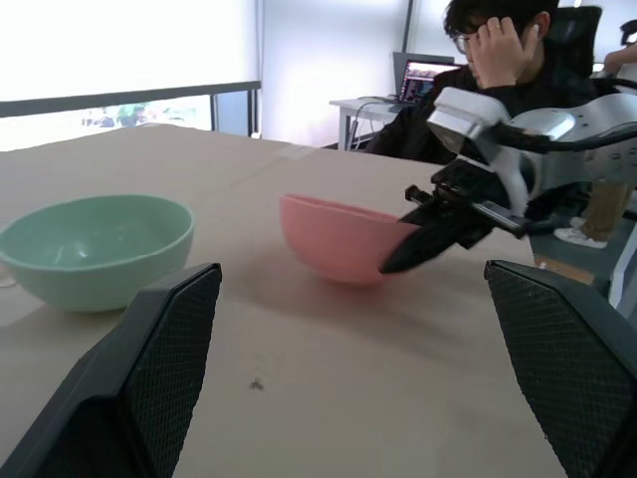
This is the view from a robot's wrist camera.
The person @ x=478, y=60 appears at a camera distance of 76.1cm.
The green bowl @ x=96, y=250 appears at a camera distance of 34.3cm.
The surface at x=329, y=217 appears at a camera distance of 29.4cm.
The surface at x=469, y=231 appears at a camera distance of 29.5cm.
The surface at x=238, y=380 appears at a camera distance of 23.6cm.
The surface at x=462, y=300 appears at a camera distance of 31.1cm.
From the lens, the surface at x=197, y=353 is about 8.6cm away.
Looking through the camera, the surface at x=285, y=322 is about 28.7cm away.
